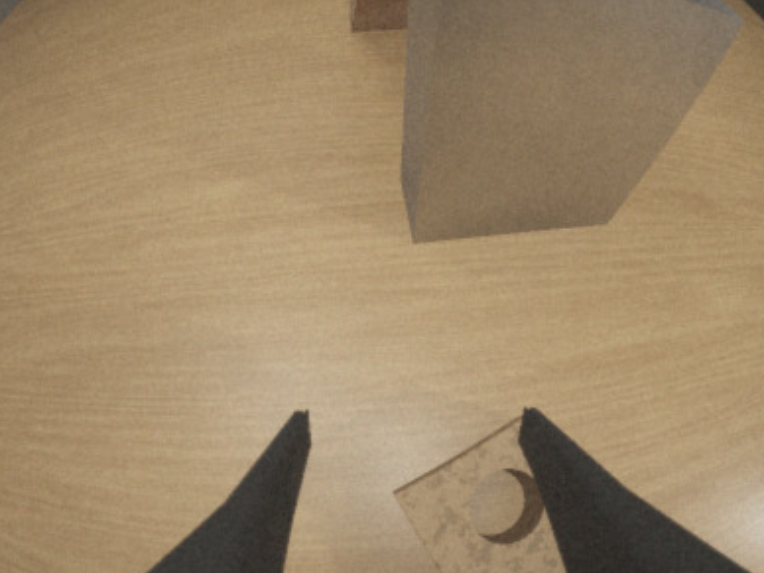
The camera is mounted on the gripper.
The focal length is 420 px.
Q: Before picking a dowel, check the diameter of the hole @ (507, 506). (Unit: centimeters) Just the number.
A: 2.7
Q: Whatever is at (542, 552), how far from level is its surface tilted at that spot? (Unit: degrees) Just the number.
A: 0
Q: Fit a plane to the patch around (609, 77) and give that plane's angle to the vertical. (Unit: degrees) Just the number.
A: 0
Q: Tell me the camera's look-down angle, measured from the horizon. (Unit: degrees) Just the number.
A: 66
